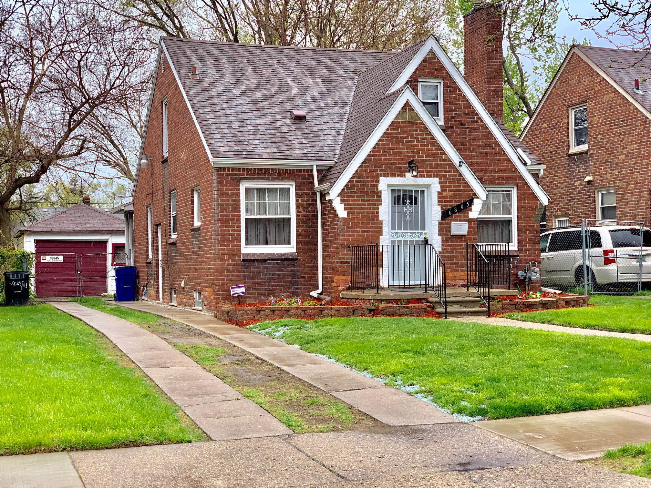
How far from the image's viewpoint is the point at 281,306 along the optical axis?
15.6 metres

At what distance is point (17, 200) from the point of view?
115 feet

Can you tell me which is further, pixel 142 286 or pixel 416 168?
pixel 142 286

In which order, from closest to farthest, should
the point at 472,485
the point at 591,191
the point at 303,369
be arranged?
the point at 472,485 < the point at 303,369 < the point at 591,191

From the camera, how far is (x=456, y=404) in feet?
24.9

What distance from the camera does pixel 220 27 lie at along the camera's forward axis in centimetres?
3419

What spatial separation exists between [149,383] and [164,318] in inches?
326

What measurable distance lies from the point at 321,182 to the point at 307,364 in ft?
27.5

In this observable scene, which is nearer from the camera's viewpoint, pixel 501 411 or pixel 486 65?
pixel 501 411

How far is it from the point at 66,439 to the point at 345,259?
10995 mm

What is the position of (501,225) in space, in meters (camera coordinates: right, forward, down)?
(4.60, 18.75, -0.48)

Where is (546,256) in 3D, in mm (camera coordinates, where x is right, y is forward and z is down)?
(6665, 21625, 374)

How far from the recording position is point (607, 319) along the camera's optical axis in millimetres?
13680

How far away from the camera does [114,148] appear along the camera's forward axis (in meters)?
38.3

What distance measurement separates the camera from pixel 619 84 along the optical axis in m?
23.3

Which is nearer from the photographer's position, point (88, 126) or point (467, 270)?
point (467, 270)

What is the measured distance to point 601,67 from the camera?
23875 millimetres

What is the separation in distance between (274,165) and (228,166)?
113 cm

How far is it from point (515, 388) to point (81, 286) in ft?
92.7

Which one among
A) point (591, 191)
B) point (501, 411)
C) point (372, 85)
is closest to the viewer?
point (501, 411)

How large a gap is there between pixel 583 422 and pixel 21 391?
5.85 metres

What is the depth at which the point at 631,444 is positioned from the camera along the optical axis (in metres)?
6.04

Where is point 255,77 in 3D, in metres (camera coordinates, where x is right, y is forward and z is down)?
(-1.95, 20.17, -4.68)
